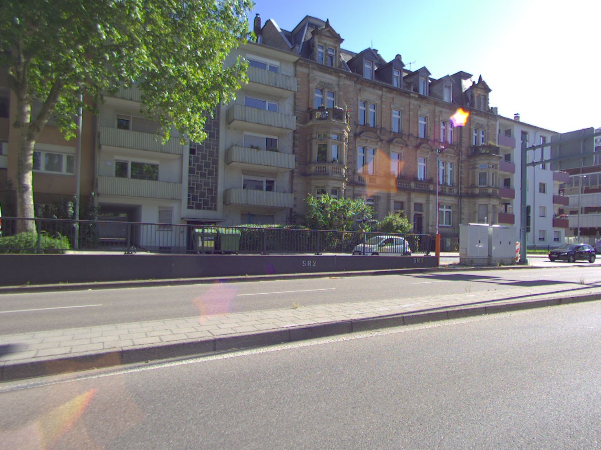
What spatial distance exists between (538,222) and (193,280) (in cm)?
4528

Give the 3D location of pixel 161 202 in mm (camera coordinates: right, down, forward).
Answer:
(-9004, -1404, 25687)

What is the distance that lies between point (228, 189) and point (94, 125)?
861cm

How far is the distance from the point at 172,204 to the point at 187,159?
314cm

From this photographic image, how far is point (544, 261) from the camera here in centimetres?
2319

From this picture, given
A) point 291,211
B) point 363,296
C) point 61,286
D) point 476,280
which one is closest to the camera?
point 363,296

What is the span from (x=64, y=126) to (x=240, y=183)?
38.0 ft

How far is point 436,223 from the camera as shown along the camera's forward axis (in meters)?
37.3

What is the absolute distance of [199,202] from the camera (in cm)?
2670

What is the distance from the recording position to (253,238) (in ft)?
82.7

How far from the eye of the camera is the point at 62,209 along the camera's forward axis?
70.0ft

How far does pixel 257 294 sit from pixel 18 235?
1419 centimetres

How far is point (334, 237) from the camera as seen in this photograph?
28.2 metres

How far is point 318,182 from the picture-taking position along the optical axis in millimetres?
29275

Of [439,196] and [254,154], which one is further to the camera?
[439,196]

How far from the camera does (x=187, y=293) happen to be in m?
9.86

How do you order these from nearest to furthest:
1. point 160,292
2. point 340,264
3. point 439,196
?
1. point 160,292
2. point 340,264
3. point 439,196

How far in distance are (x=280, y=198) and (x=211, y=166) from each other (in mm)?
5204

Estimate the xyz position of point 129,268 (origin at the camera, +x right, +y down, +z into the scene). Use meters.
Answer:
(-5.42, 1.33, 12.57)

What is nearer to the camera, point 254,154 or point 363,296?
point 363,296

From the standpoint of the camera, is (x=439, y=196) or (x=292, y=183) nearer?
(x=292, y=183)

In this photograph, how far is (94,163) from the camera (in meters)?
23.8

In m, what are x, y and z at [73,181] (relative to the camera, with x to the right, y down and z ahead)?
(-13.32, -2.46, 23.41)
